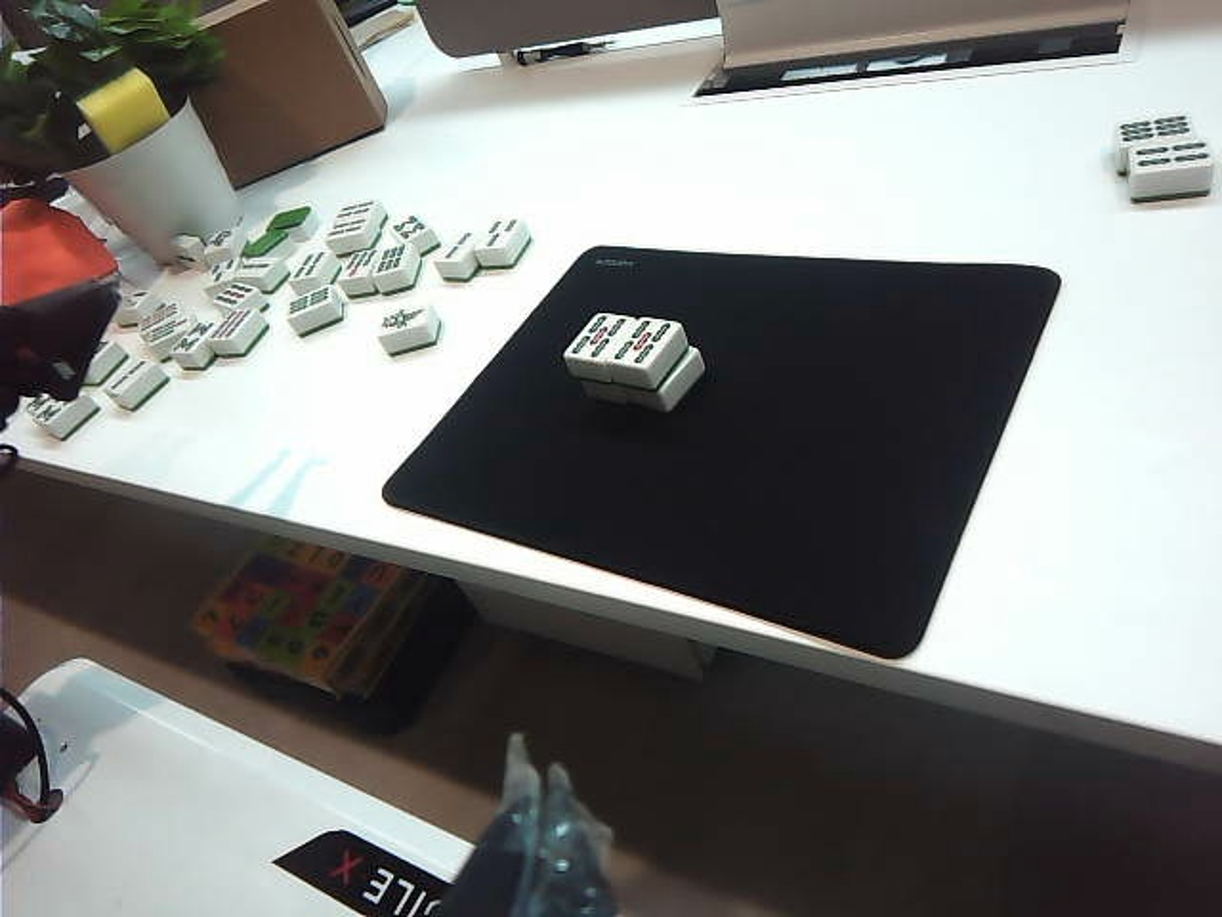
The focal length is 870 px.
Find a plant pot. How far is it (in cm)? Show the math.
Location: (163, 190)
Edges: (113, 220), (216, 160)
Size in pixels = sqrt((216 - 113)^2 + (220 - 160)^2) = 119 px
Physical size: about 12.9 cm
Distance = focal length * physical size / size in pixels = 870 * 12.9 / 119 = 94.3 cm
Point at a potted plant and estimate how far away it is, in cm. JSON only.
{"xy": [69, 115], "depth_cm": 91.4}
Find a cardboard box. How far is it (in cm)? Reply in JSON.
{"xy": [294, 94], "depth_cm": 105.1}
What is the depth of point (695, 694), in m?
1.254
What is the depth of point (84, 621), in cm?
180.0
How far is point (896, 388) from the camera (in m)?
0.503
